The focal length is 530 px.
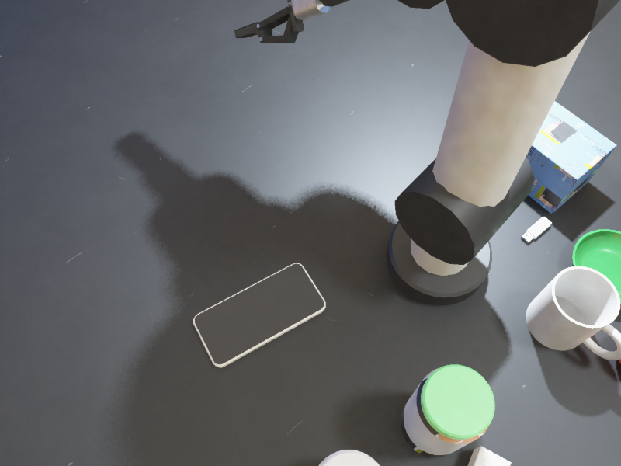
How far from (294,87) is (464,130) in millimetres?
473

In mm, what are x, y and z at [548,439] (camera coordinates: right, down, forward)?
(271, 236, 609)

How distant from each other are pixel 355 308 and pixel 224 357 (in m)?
0.18

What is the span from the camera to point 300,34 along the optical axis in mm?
930

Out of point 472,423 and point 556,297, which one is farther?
point 556,297

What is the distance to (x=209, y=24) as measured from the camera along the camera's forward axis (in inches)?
37.24

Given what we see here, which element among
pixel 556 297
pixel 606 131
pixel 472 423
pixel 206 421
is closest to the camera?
pixel 472 423

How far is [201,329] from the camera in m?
0.67

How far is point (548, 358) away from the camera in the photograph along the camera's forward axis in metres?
0.65

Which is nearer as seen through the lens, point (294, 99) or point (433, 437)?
point (433, 437)

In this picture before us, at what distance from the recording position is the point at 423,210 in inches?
21.64

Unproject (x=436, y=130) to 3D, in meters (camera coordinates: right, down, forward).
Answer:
(0.195, -0.159, 0.825)

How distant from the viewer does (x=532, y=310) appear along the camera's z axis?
0.66m

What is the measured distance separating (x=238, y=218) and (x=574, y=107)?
554 mm

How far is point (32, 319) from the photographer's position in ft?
2.26

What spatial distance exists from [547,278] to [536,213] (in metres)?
0.10

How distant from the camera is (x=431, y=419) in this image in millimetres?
487
